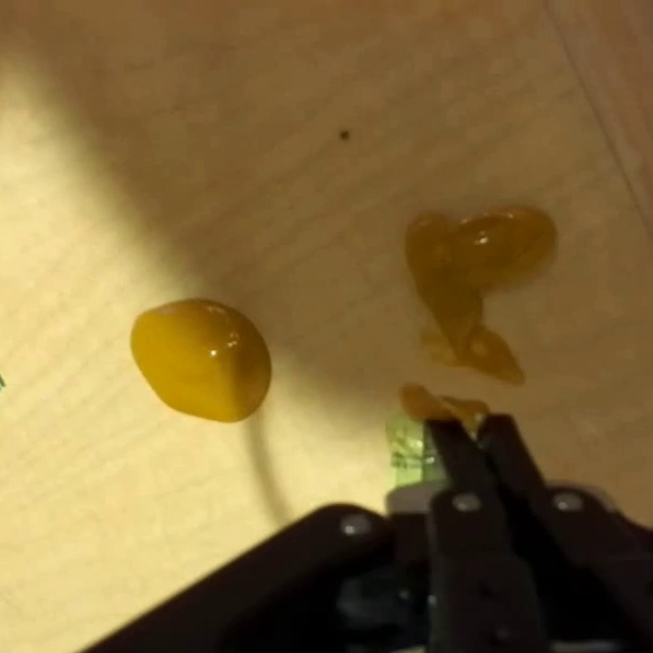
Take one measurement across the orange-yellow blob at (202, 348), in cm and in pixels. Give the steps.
Actual size ≈ 3.8 cm
Opposite edges: (186, 414), (215, 301)
Apparent size = √((215 − 186)² + (414 − 301)²) = 117 px
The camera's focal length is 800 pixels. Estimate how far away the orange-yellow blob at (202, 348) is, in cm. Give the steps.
Distance = focal length × actual size ÷ apparent size = 800 × 3.8 ÷ 117 = 26.0 cm
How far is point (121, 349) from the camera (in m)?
0.268
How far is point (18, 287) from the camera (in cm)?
27.7
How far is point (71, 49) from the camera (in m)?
0.250
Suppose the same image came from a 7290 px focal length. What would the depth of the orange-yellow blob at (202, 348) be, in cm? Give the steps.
Distance = focal length × actual size ÷ apparent size = 7290 × 3.8 ÷ 117 = 236.8 cm
